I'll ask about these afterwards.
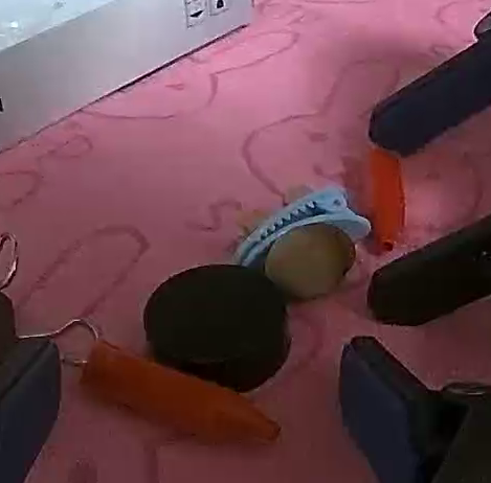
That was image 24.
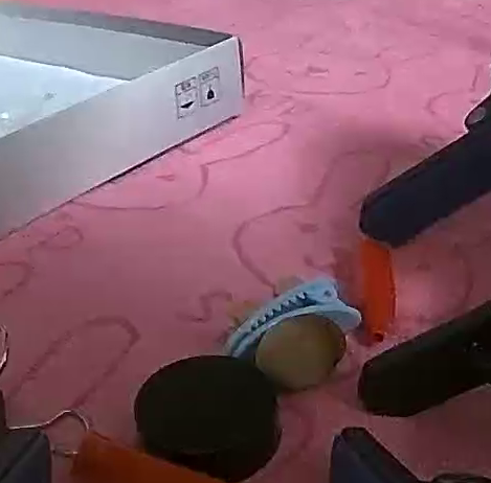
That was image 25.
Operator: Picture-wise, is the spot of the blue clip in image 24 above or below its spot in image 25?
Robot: above
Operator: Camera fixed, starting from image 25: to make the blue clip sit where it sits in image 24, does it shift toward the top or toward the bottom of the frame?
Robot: toward the top
